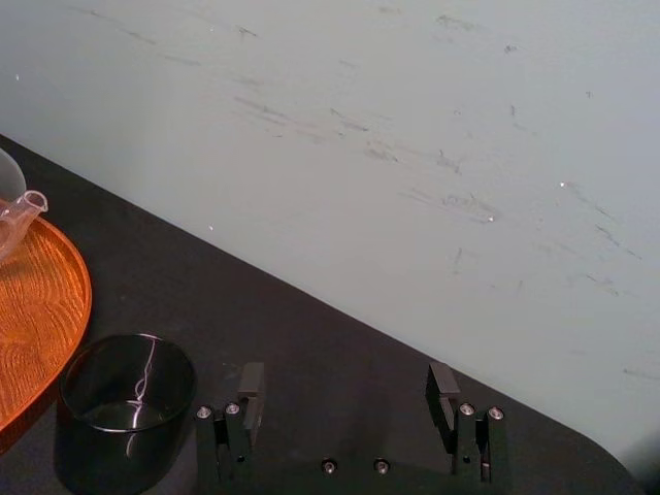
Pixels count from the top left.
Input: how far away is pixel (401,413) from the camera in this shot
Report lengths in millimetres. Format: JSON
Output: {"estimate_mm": 340}
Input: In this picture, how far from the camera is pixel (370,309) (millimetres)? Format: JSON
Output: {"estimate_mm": 431}
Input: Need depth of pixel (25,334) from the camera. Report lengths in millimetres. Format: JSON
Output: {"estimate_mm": 272}
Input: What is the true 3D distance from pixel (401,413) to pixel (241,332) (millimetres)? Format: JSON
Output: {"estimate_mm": 153}
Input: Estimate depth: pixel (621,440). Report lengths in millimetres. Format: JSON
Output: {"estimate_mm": 398}
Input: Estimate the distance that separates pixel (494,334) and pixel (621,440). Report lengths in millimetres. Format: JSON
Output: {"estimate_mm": 165}
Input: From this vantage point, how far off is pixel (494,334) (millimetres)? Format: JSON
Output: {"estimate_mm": 398}
